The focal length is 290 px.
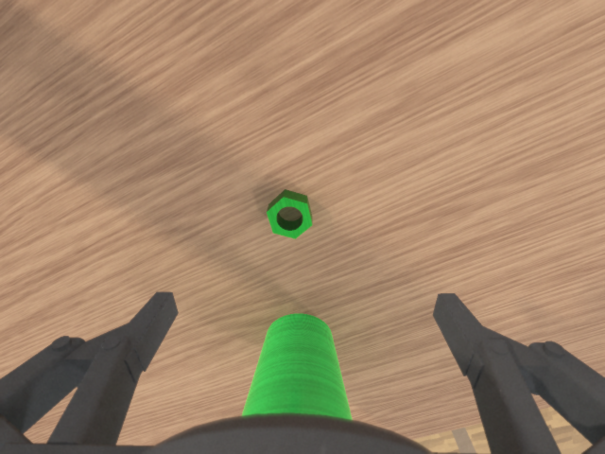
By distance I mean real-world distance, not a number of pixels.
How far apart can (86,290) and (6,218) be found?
0.233 ft

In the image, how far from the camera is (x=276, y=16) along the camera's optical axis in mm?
141

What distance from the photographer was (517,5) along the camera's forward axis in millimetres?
138

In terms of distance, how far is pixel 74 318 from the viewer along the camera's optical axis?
0.782 feet

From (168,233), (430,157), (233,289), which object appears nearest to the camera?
(430,157)

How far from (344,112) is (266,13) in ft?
0.200

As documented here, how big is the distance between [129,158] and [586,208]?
0.290 meters

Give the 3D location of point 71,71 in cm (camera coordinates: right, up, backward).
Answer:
(-12.3, 8.3, -15.4)

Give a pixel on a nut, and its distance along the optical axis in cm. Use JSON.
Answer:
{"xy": [288, 225], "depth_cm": 18.7}

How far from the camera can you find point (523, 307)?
22.6cm

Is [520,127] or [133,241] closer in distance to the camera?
[520,127]

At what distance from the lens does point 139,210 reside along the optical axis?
19.2cm

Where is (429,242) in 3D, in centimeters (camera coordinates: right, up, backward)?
(8.8, -1.1, -20.0)

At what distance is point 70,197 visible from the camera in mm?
188

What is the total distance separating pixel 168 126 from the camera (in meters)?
0.166

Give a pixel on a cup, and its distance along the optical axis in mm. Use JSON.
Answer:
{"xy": [298, 371], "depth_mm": 180}

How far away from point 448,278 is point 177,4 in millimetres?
235

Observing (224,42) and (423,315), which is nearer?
(224,42)

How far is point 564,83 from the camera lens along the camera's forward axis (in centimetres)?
15.3
